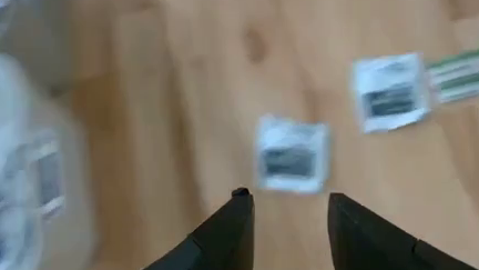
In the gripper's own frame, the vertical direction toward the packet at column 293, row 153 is down.
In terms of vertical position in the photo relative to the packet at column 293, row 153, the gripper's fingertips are further down.
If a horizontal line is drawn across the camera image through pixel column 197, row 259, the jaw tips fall above it.
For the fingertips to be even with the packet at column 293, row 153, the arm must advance 148 mm.
